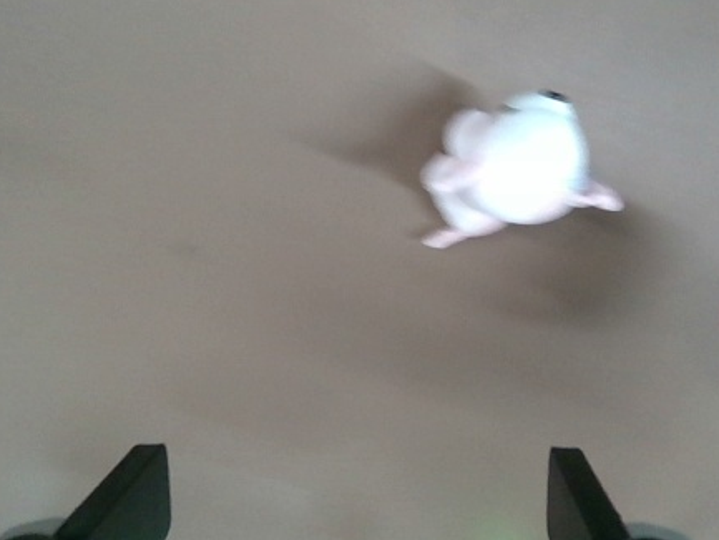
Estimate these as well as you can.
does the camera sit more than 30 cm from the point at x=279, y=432 yes
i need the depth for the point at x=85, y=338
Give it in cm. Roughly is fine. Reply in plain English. In camera coordinates, the point at x=85, y=338 has a depth of 67 cm.
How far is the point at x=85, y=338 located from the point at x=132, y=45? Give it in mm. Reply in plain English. Between the point at x=85, y=338 and the point at x=132, y=45, the distance is 292 mm.
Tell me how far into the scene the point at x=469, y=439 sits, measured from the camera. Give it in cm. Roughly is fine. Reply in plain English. The camera sees the point at x=469, y=439 at a depth of 78 cm.
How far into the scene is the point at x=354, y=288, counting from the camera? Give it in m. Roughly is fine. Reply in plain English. In camera coordinates, the point at x=354, y=288 has a depth of 0.69 m.
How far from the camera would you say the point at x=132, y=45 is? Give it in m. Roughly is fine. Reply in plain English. The point at x=132, y=45 lies at roughly 0.58 m from the camera.
